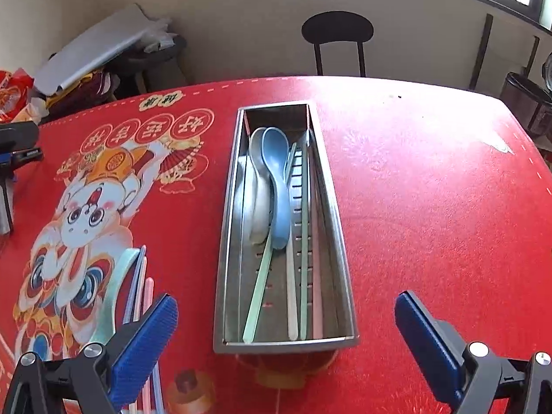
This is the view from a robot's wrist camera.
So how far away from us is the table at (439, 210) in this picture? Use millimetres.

260 mm

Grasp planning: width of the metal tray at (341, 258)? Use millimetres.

97 mm

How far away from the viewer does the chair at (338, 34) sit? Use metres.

0.733 m

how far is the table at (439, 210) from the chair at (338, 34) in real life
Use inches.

29.9 in

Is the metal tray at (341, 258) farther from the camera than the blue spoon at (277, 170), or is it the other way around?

the blue spoon

